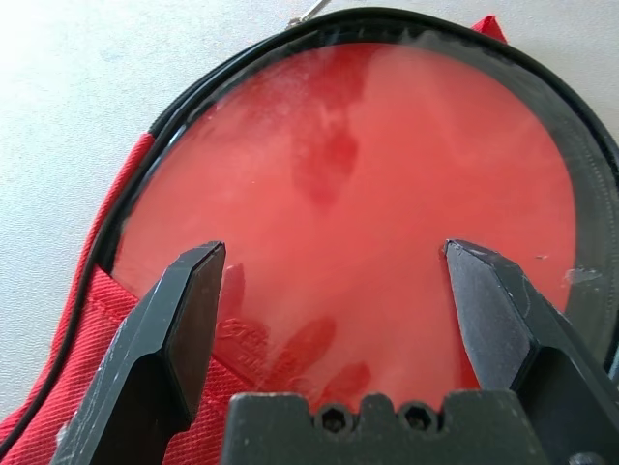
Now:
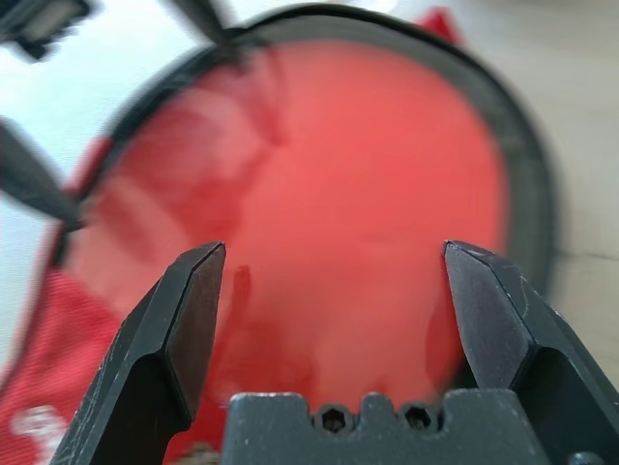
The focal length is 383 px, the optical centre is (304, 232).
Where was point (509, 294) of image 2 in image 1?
on the gripper
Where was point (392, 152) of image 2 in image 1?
[458, 155]
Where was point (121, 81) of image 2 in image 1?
[157, 78]
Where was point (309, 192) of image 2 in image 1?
[373, 195]
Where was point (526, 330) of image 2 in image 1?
on the gripper
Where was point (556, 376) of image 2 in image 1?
on the gripper
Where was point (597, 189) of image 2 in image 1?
out of view
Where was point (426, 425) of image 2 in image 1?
on the gripper
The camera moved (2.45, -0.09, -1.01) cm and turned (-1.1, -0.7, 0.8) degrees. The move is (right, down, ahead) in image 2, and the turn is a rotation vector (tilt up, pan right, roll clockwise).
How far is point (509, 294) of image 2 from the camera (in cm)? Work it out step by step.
Same point in image 1: it moves with the camera, so can't triangulate
Estimated depth: about 8.8 cm
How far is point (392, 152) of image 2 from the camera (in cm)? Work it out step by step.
Same point in image 1: (458, 155)
Lens distortion: small
Without the rotation = (458, 155) rotated by (1.1, 0.7, -0.8) degrees = (463, 145)
Disparity in x = 463 - 392 = 71 px
Pixels from centre = 463 - 304 = 159 px
Depth = (focal length * move right - pixels from centre * move ahead) / disparity = (383 * 2.45 - 159 * (-1.01)) / 71 = (938.35 - (-160.59)) / 71 = 1098.94 / 71 = 15.5 cm
